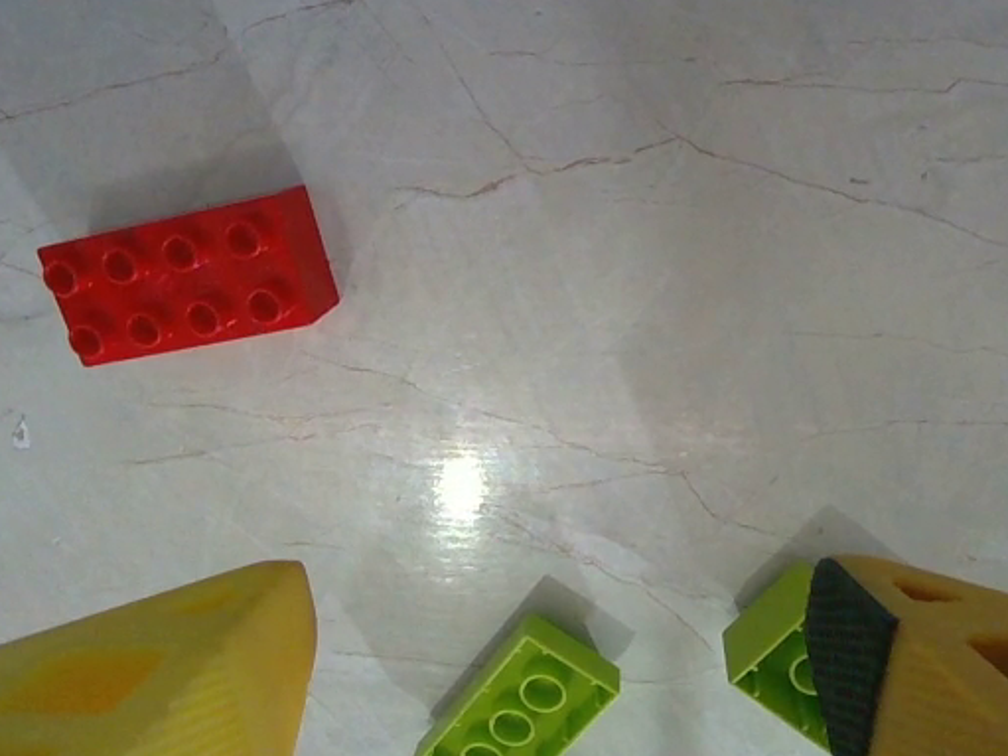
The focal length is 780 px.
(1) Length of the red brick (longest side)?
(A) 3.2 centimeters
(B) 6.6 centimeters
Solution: (B) 6.6 centimeters
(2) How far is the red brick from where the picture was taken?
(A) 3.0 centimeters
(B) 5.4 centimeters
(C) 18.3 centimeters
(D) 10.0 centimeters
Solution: (C) 18.3 centimeters
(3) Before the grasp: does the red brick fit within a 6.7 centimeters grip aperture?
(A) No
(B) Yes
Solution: (B) Yes
